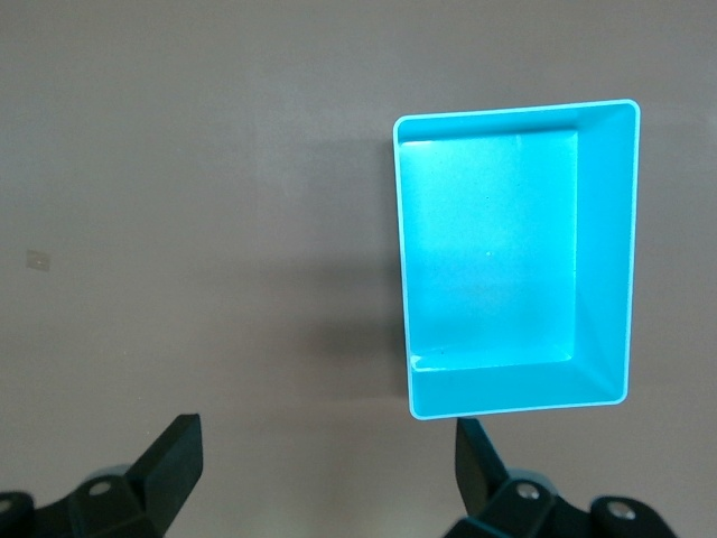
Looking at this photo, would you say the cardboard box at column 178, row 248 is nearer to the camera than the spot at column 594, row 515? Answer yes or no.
There isn't a cardboard box in this view.
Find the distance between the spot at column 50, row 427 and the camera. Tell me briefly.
Approximately 58.3 cm.
